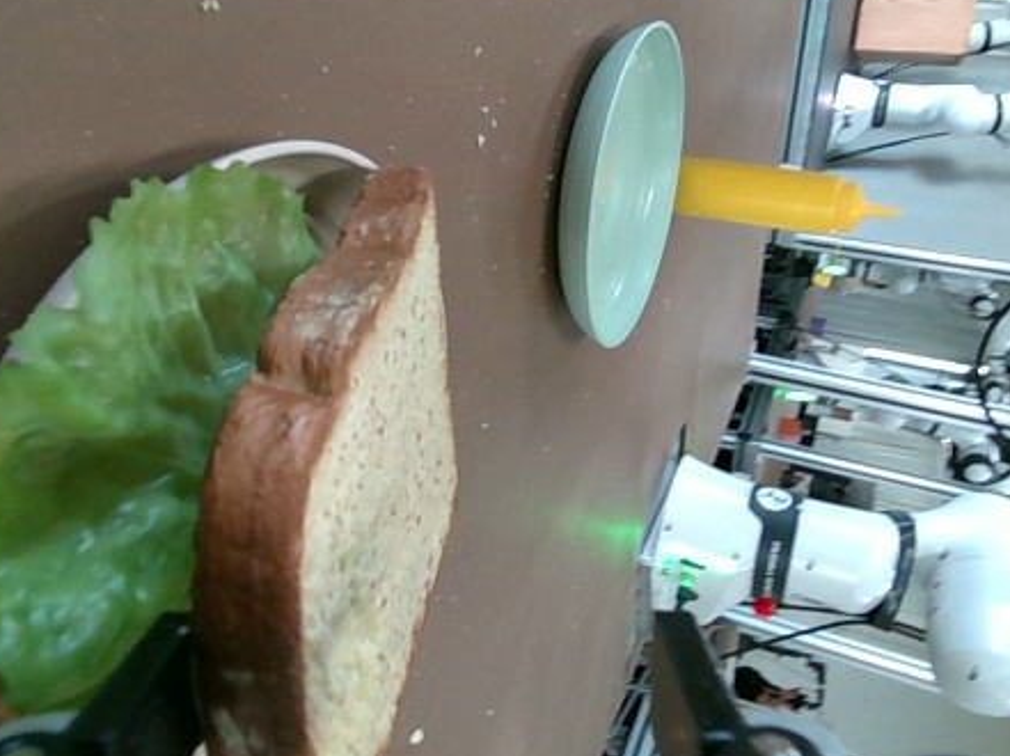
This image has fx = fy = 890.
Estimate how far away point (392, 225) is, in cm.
17.7
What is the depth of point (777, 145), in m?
1.430
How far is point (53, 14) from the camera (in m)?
0.183
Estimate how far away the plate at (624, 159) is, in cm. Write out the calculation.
Physical size ≈ 18.1 cm
Opposite edges: (594, 337), (644, 25)
Size in the image = √((644 − 594)² + (337 − 25)²) = 316 px
Depth = focal length × physical size / size in the image = 890 × 18.1 / 316 = 51.0 cm
